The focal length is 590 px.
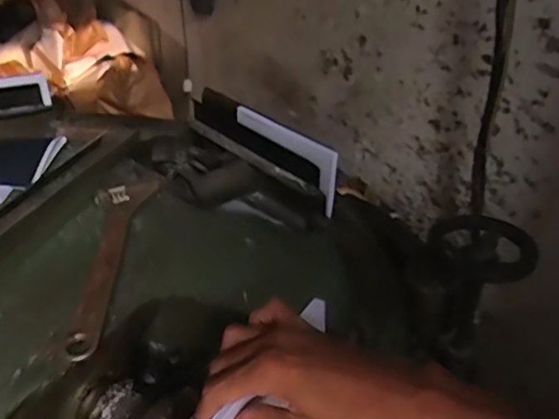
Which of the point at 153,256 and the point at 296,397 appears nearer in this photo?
the point at 296,397

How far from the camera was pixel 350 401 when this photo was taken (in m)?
0.339

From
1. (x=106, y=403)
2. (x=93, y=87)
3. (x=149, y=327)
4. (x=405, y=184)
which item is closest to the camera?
(x=106, y=403)

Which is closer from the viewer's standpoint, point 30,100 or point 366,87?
point 30,100

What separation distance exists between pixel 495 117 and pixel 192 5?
137.8 cm

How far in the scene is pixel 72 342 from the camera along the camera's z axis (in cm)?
58.1

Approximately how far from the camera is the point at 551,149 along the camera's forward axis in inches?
48.17

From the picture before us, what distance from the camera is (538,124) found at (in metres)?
1.223

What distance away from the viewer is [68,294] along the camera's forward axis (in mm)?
646

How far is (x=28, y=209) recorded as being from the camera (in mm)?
748

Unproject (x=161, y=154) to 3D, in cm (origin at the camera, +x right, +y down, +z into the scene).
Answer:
(-23.6, -11.0, 117.6)

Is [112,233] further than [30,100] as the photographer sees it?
No

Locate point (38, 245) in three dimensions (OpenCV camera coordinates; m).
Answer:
(-0.303, 0.045, 0.732)

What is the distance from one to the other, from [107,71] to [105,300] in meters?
2.266

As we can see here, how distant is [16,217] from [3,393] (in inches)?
10.56

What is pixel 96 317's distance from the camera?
2.005 ft

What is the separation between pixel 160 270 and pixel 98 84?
217.0cm

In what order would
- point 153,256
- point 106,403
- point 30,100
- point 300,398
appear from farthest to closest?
point 30,100 > point 153,256 > point 106,403 > point 300,398

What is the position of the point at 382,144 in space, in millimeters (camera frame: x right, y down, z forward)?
(286, -180, 1659)

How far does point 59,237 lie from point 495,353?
112.6 cm

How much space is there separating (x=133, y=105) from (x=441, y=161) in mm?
1481

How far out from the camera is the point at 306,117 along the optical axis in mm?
1952

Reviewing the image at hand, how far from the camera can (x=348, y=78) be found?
1703mm
